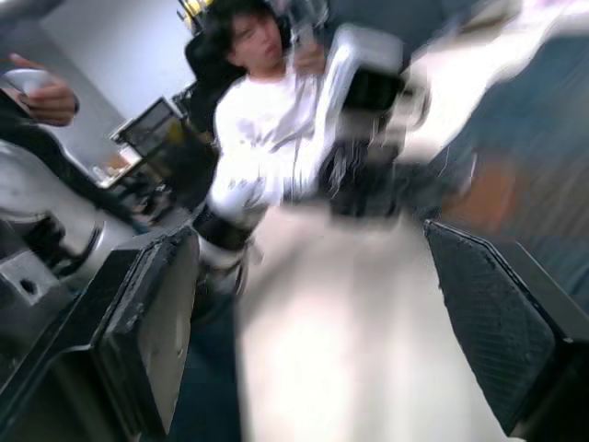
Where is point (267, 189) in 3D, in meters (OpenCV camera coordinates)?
(-0.024, -0.026, 0.345)

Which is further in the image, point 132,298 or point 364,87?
point 364,87

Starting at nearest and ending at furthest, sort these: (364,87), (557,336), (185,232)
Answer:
1. (557,336)
2. (185,232)
3. (364,87)

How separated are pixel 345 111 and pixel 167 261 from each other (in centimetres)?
19.1

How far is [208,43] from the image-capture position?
95.4cm

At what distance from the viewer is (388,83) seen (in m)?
0.230

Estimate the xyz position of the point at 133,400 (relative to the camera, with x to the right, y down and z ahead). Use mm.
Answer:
(-27, 32, 62)

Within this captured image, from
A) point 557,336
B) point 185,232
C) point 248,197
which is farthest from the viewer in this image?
point 248,197

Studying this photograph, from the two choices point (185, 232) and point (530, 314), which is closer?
point (530, 314)

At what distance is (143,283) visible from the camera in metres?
0.065

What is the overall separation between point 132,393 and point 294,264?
388mm

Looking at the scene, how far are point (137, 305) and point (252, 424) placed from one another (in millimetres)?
277

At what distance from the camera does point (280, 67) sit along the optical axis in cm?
95.8

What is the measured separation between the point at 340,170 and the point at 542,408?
0.213 metres

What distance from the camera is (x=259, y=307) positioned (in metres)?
0.425

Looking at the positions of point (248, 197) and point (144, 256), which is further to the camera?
point (248, 197)

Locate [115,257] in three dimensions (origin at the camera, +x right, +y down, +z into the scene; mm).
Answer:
(-35, 8, 71)

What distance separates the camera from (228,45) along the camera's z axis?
94.3 centimetres

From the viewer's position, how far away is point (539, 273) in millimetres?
67

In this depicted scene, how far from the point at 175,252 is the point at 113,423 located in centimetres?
3.3

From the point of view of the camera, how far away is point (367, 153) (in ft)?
0.848

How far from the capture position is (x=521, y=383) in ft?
0.209

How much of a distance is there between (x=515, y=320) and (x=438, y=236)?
34 mm
